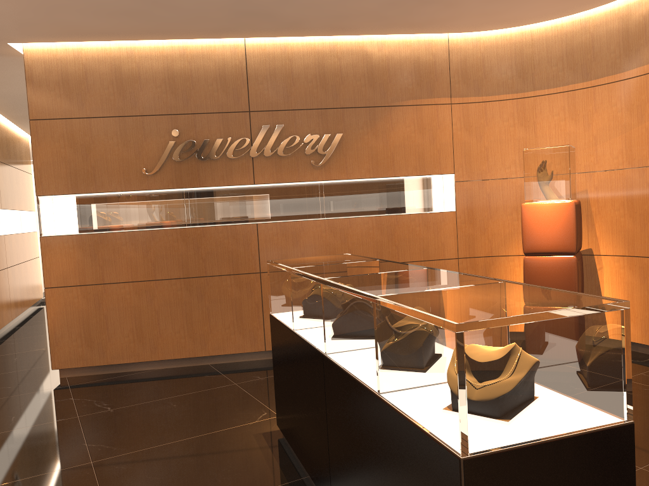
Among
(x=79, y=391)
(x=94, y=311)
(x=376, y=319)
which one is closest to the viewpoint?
(x=376, y=319)

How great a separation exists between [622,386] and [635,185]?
4187 millimetres

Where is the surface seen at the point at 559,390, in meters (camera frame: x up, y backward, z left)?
(-0.43, -1.64, -0.68)

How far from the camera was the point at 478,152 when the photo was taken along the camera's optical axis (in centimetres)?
605

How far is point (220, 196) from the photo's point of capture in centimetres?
577

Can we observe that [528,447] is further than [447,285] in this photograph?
No

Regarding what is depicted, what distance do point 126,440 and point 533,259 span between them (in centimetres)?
377

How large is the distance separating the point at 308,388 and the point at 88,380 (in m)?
3.43

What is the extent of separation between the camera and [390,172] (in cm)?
597

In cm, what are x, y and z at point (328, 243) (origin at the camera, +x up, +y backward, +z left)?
(-1, -593, -4)

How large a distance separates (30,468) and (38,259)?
28.2ft

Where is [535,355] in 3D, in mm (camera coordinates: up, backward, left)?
(-321, -1606, -602)

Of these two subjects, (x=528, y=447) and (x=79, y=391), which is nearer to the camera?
(x=528, y=447)

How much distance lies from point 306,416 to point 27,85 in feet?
14.6

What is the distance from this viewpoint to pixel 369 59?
588 centimetres

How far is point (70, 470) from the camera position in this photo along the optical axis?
356 cm

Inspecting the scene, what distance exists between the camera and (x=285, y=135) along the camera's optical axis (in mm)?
5814

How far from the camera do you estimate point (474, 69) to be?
6.00m

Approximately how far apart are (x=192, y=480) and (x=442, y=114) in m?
4.37

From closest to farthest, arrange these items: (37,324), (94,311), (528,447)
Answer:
1. (528,447)
2. (94,311)
3. (37,324)

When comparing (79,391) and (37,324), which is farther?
(37,324)

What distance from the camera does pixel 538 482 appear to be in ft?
5.31

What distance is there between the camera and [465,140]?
6.04 metres
